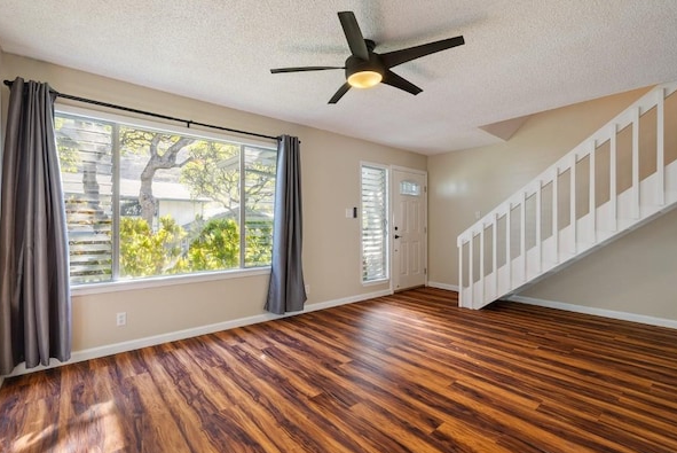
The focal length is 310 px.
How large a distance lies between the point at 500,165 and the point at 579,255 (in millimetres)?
1977

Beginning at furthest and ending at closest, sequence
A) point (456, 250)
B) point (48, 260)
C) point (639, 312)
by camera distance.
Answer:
1. point (456, 250)
2. point (639, 312)
3. point (48, 260)

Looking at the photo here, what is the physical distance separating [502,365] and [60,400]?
3.30 meters

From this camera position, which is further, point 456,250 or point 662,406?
point 456,250

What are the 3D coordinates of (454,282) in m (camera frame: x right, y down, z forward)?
(2.07, 1.01, 5.58)

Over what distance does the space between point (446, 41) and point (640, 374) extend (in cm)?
288

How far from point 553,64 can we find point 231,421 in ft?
11.7

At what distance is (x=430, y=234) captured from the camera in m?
5.95

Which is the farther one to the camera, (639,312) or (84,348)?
(639,312)

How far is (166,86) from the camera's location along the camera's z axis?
9.79ft

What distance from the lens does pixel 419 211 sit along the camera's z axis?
584 centimetres

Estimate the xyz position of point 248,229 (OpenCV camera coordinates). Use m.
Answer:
(-1.10, 0.04, 3.76)

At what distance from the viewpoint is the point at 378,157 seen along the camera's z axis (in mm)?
5112

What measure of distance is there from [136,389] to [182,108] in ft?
8.56

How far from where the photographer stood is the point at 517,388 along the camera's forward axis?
2241 mm

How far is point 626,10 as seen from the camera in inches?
76.3

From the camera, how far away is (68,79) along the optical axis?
103 inches

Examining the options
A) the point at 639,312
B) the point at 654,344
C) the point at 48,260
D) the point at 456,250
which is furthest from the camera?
the point at 456,250

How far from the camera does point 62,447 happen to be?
1656mm

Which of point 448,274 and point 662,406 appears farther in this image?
point 448,274

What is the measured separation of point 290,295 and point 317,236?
904mm

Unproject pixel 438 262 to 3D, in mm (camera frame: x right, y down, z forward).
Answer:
(1860, 664, 5811)

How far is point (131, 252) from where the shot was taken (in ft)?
9.73
